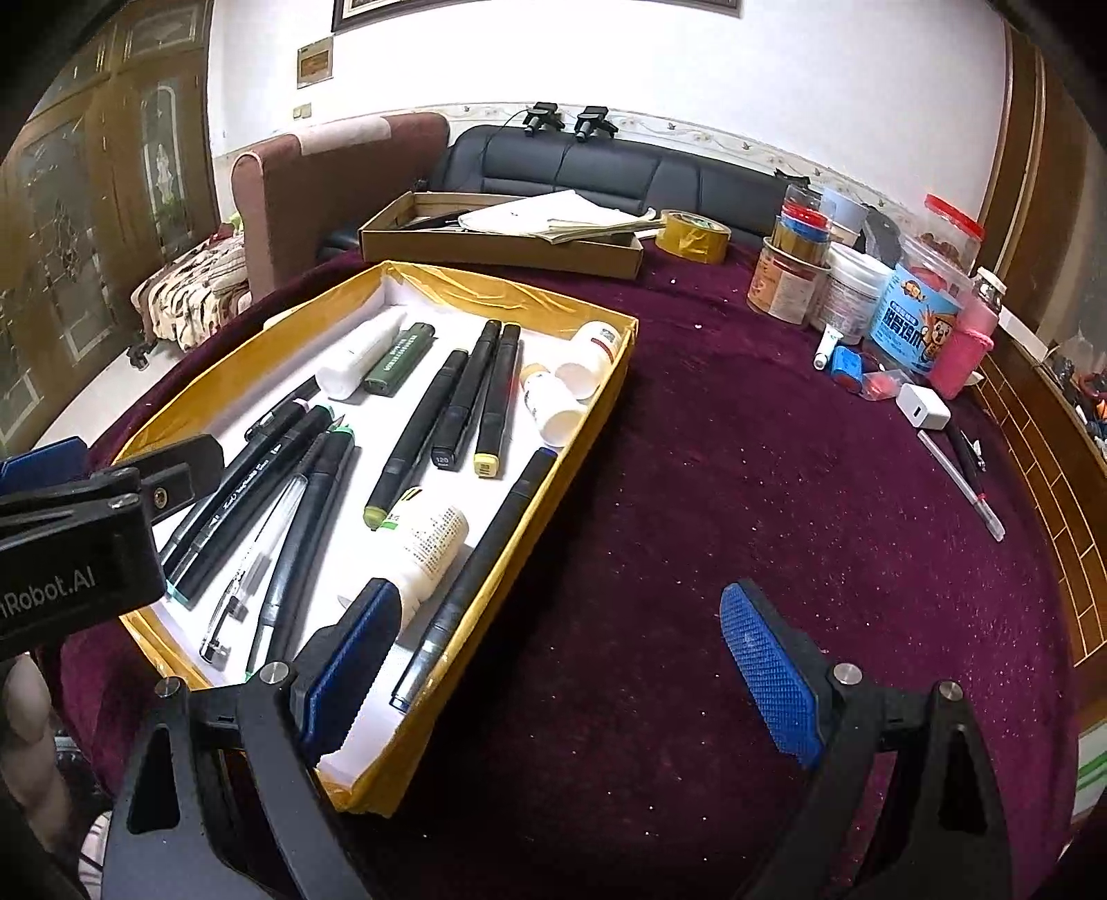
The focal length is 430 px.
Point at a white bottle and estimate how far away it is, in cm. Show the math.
Pixel: (589, 354)
Edges: (568, 345), (607, 371)
Span in the image = sqrt((607 - 568)^2 + (371 - 345)^2) = 47 px
Actual span ≈ 3.0 cm
Distance from the camera = focal length * actual span / span in the image = 430 * 3.0 / 47 = 27.4 cm
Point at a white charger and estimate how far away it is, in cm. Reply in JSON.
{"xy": [920, 404], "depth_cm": 31.2}
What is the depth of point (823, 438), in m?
0.285
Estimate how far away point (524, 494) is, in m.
0.202
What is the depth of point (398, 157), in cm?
122.8
